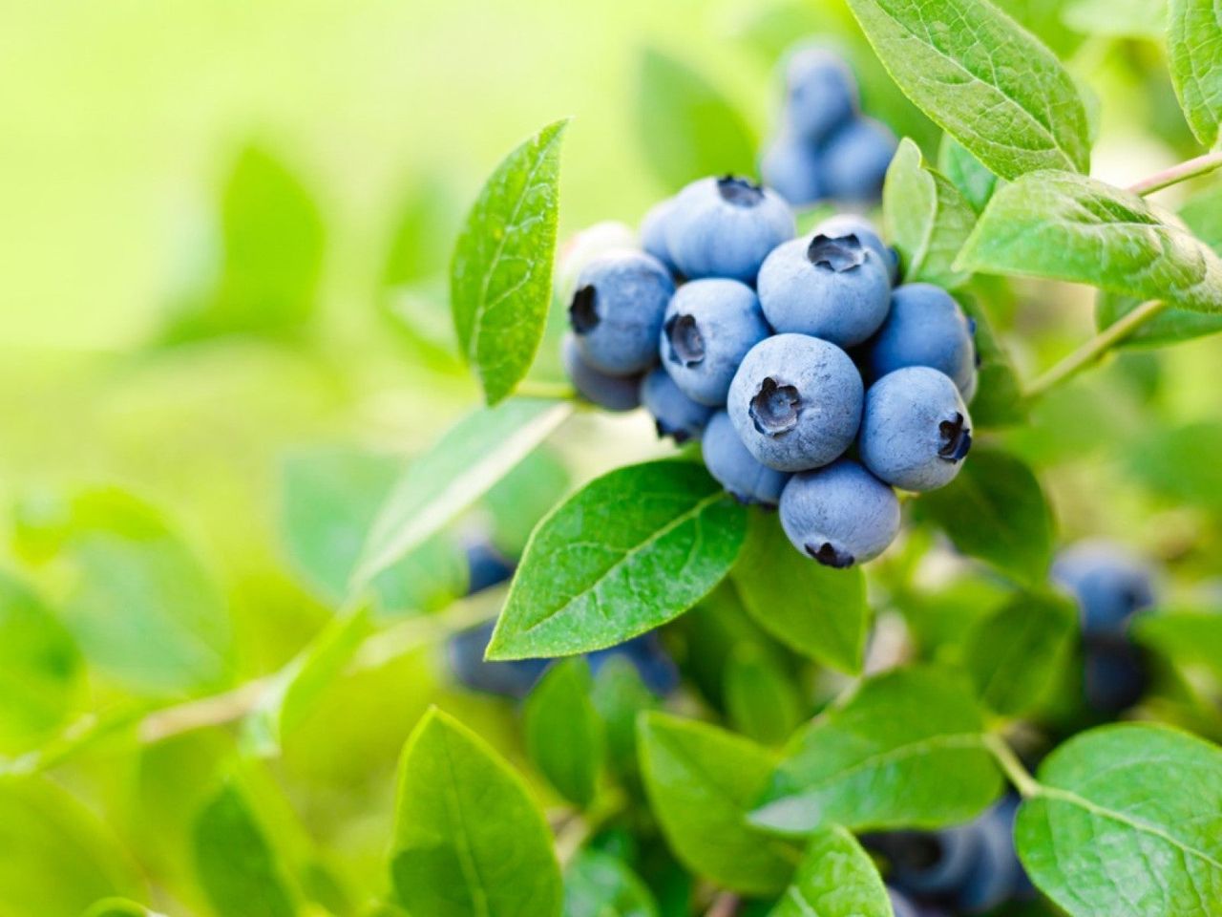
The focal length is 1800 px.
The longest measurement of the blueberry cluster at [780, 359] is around 47 millimeters.
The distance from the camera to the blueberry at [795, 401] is 196 millimeters.
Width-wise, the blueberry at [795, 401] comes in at 15 millimeters.
